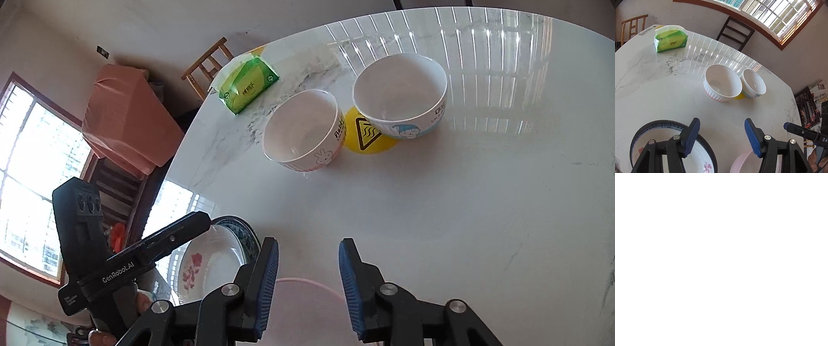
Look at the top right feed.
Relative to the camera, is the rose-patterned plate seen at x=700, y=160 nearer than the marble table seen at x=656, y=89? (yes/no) Yes
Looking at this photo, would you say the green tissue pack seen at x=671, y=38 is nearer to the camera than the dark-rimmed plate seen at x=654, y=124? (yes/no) No
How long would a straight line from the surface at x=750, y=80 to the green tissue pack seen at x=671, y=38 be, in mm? 373
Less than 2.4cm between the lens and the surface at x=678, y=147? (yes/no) No
